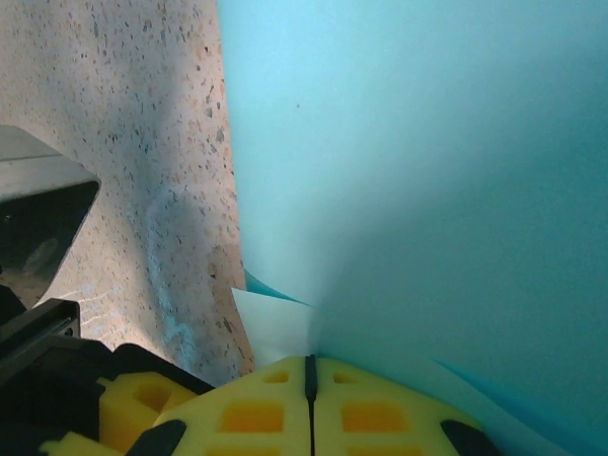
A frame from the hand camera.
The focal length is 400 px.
Query: Point [487, 116] is it farther from camera than point [191, 107]?
Result: no
Query: What distance separates point [389, 331] from the camera? (Unit: inches) Roughly is fine. Say it as you would aloud.
Result: three inches
Query: What depth does the camera see point [151, 13] at? (Unit: inches) Roughly is fine. Say it as you would aloud.
Result: four inches
Query: Is point [257, 219] out past 7 inches from the camera?
Result: no
